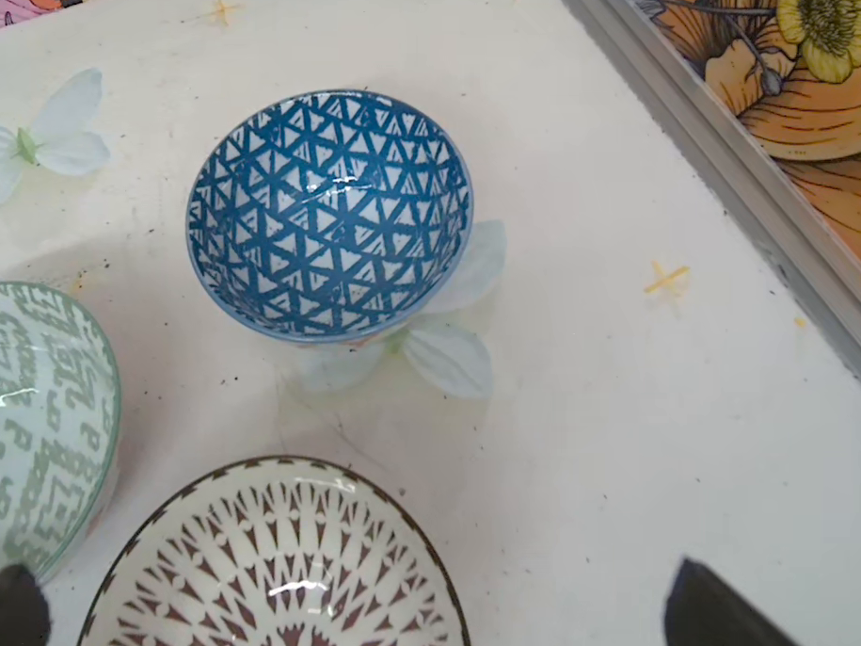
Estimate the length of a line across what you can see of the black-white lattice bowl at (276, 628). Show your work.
Real size ~ 11.3 cm
Opposite edges: (87, 613), (463, 613)
Size in pixels = 463 - 87 = 376 px
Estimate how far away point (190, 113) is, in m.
0.377
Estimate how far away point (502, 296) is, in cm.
29.6
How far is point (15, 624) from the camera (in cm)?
8.5
